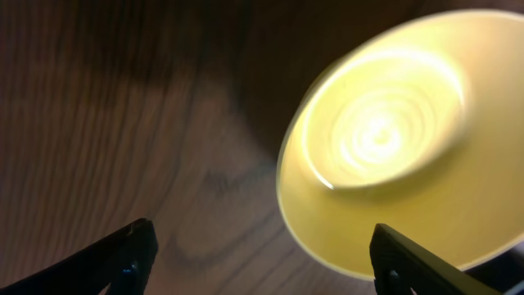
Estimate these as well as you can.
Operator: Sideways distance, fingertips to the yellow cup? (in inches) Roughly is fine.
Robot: 3 inches to the right
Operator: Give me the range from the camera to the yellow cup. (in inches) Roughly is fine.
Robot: 6 inches
